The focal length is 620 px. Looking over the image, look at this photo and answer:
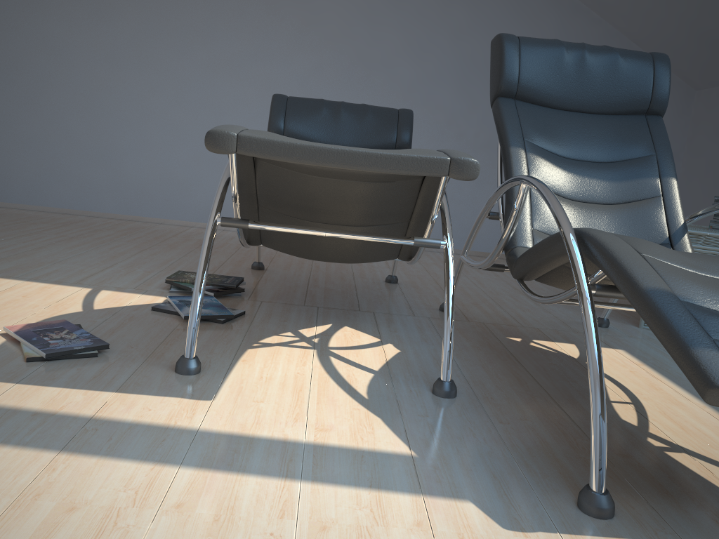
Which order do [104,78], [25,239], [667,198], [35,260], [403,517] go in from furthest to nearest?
[104,78] → [25,239] → [35,260] → [667,198] → [403,517]

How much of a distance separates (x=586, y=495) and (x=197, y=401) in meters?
0.95

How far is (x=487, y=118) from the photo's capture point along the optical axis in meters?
4.94

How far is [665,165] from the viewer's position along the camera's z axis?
2425 mm

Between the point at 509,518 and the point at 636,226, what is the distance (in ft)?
4.81

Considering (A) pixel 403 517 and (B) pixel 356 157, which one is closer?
(A) pixel 403 517

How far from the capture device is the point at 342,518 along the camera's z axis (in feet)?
3.80

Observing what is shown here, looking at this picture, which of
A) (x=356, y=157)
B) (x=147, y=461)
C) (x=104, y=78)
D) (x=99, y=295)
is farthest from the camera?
(x=104, y=78)

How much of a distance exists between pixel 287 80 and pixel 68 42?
1.67 m

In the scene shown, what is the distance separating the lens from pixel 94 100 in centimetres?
479

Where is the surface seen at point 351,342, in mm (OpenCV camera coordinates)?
(-30, 269, 2287)

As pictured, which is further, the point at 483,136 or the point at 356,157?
the point at 483,136

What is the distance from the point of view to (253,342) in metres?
2.16

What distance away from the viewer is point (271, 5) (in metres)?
4.72

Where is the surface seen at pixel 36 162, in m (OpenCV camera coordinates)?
(-2.51, -0.83, 4.85)

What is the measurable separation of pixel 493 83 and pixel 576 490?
1.75 meters

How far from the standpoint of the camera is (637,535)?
47.8 inches

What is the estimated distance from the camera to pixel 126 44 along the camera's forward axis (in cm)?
473

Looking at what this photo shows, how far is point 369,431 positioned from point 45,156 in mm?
4319

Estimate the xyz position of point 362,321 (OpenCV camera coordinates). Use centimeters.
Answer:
(1, 22, 261)

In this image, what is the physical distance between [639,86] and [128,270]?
8.14 feet

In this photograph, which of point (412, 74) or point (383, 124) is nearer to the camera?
point (383, 124)

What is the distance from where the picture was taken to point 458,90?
16.0ft
